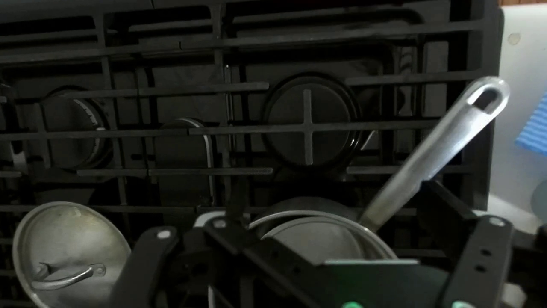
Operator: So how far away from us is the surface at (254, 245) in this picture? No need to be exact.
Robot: I'd estimate 10 centimeters.
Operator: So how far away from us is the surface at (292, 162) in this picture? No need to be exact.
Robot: I'd estimate 40 centimeters.
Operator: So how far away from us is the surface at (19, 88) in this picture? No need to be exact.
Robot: I'd estimate 47 centimeters.
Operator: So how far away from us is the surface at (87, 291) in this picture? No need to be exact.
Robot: I'd estimate 45 centimeters.
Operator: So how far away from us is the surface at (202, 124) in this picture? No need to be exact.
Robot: I'd estimate 42 centimeters.
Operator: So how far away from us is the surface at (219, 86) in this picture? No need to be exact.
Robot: I'd estimate 38 centimeters.
